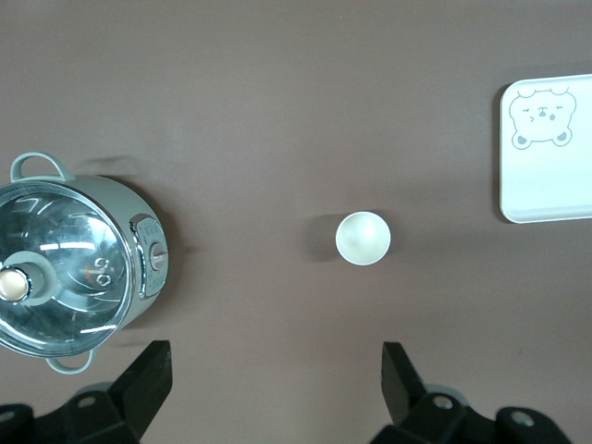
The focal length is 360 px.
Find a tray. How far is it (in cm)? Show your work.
Location: (546, 119)
Endpoints: (546, 79), (546, 220)
Size in pixels = 220 - 79 = 141 px
Physical size ~ 22.0 cm
Distance from the camera = focal length * physical size / size in pixels = 360 * 22.0 / 141 = 56.2 cm
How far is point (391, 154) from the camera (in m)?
0.571
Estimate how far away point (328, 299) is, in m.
0.607
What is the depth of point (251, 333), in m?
0.619
